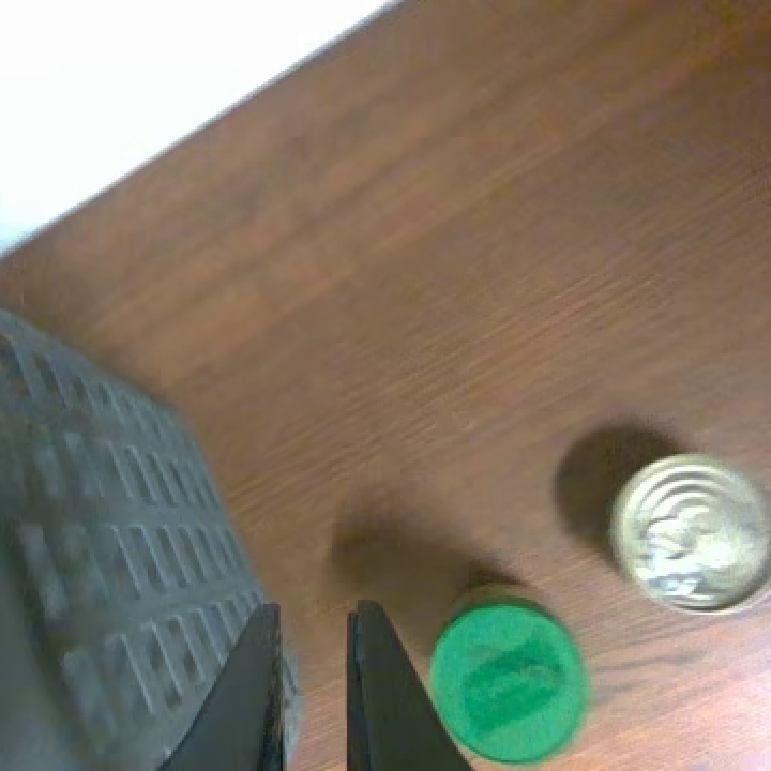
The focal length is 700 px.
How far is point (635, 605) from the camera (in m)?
0.360
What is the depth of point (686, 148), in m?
0.388
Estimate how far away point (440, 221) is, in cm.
41.5
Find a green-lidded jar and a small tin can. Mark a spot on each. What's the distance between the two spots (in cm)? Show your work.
Green-lidded jar: pixel (510, 682), depth ≈ 29.2 cm
Small tin can: pixel (697, 515), depth ≈ 33.1 cm
Offset in the image plane ≈ 11.8 cm
Depth offset = 33.1 − 29.2 = 3.9 cm
Straight-line distance = √(offset in the image plane² + depth offset²) = √(11.8² + 3.9²) = 12.4 cm
